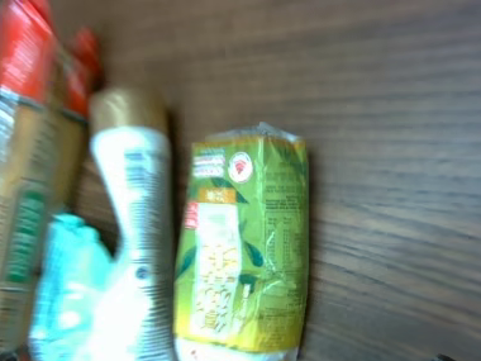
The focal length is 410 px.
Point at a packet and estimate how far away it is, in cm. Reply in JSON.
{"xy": [243, 248], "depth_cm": 20.3}
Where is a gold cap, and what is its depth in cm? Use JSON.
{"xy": [125, 107], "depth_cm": 23.6}
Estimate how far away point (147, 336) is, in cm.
22.8
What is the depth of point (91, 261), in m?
0.249
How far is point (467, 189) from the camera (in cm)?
20.1
